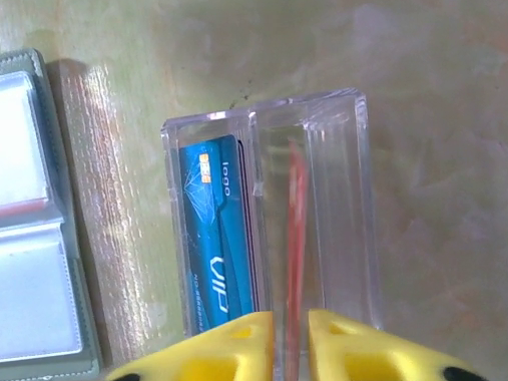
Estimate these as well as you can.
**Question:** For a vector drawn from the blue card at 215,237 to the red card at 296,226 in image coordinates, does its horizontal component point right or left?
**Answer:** Right

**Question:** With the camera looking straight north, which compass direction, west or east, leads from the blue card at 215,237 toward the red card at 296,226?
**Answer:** East

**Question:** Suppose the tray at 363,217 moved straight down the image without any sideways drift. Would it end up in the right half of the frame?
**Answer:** Yes

